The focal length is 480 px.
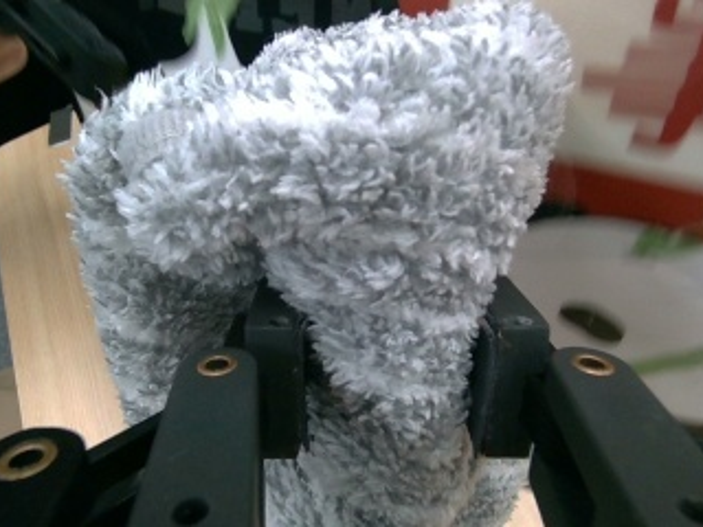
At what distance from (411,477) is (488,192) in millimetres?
50

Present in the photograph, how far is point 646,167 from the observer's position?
0.414 ft

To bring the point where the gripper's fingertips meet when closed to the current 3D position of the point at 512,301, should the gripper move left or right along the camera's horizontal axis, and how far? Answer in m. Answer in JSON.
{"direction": "right", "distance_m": 0.022}

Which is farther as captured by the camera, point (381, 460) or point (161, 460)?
point (381, 460)

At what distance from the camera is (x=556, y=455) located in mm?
70

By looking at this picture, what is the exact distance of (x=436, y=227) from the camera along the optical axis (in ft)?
0.237

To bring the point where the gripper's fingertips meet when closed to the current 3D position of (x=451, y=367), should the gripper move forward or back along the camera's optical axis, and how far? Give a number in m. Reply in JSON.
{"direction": "back", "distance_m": 0.033}

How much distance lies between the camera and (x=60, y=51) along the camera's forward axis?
159 mm

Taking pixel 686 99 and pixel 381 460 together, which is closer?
pixel 381 460

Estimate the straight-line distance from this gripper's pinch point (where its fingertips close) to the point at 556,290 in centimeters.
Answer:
8.0

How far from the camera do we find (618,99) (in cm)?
11.9

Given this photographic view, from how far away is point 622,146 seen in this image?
12.5 cm

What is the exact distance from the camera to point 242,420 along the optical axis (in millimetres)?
59

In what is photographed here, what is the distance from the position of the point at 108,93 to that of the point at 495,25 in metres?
0.147

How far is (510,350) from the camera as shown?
7.5 centimetres

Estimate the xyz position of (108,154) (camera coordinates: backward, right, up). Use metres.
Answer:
(-0.080, -0.042, 0.019)

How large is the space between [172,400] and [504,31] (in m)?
0.069

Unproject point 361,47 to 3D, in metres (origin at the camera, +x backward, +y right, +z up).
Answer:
(-0.069, 0.001, 0.032)

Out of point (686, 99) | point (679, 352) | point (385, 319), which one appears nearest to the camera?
point (385, 319)

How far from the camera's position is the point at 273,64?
0.243 ft

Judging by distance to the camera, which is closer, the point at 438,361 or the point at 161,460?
the point at 161,460

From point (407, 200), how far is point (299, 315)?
0.026 meters

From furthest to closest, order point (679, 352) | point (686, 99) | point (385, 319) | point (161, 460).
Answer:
1. point (679, 352)
2. point (686, 99)
3. point (385, 319)
4. point (161, 460)

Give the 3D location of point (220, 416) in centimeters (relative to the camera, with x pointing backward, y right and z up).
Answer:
(-6.0, -1.7, -1.9)

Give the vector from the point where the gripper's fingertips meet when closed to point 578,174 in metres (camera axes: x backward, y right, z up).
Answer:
(-0.022, 0.058, 0.031)

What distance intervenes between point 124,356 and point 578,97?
0.124m
